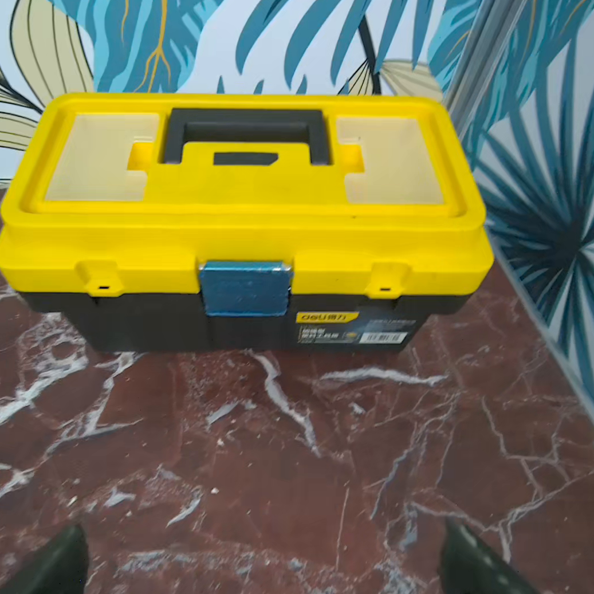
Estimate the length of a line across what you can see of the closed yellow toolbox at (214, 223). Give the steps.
Actual size ≈ 32.2 cm
Opposite edges: (2, 221), (483, 226)
Apparent size = √((483 - 2)² + (226 - 221)²) = 481 px
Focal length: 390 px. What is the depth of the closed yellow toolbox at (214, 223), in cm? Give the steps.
Depth = focal length · actual size / apparent size = 390 · 32.2 / 481 = 26.1 cm
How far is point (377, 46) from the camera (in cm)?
51.0
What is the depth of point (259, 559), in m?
0.321
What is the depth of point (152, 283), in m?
0.281
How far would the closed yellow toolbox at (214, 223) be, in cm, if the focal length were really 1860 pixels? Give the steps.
Depth = focal length · actual size / apparent size = 1860 · 32.2 / 481 = 124.5 cm
